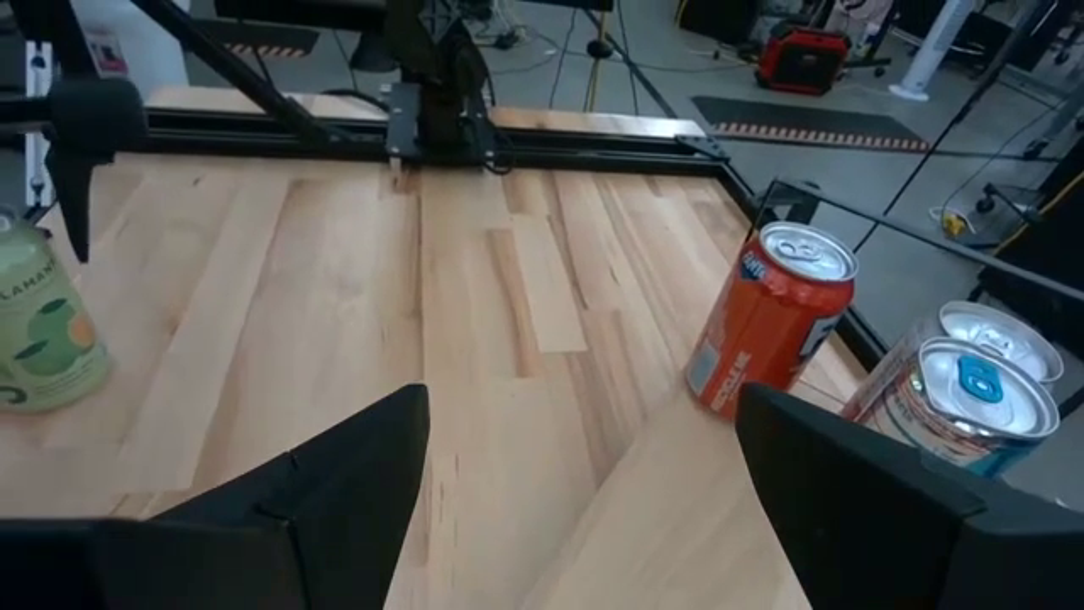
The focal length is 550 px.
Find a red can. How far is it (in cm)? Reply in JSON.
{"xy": [788, 290], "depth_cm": 29.3}
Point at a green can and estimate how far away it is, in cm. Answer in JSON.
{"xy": [55, 358], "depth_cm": 33.7}
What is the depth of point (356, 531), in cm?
7.3
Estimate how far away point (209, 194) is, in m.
0.554
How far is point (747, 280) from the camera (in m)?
0.307
